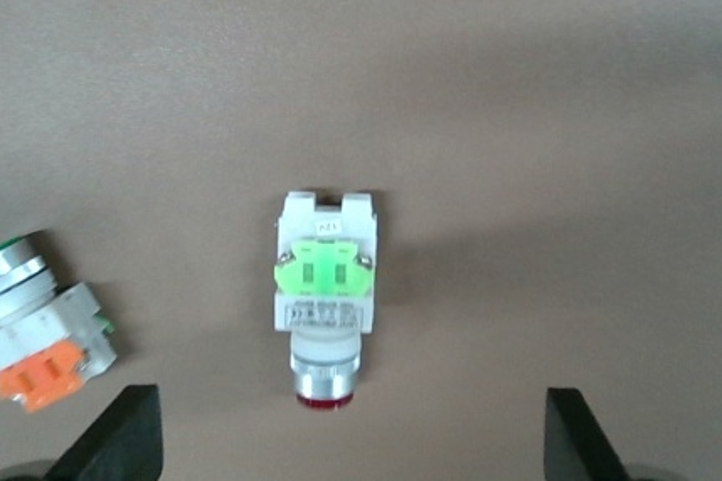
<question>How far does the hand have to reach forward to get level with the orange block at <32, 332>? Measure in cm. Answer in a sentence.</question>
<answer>The forward offset of the orange block at <32, 332> from the gripper's fingertips along the gripper's pointing direction is 7.8 centimetres.</answer>
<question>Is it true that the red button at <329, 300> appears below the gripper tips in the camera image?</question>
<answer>No.</answer>
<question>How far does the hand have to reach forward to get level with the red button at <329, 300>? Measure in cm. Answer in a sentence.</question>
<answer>The forward offset of the red button at <329, 300> from the gripper's fingertips along the gripper's pointing direction is 8.4 centimetres.</answer>
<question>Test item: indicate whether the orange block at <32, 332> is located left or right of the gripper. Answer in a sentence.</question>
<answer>The orange block at <32, 332> lies to the gripper's left.</answer>
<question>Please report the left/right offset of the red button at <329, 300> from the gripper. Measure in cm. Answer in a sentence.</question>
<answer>The horizontal offset in the image from the tool tip to the red button at <329, 300> is 1.4 centimetres left.</answer>
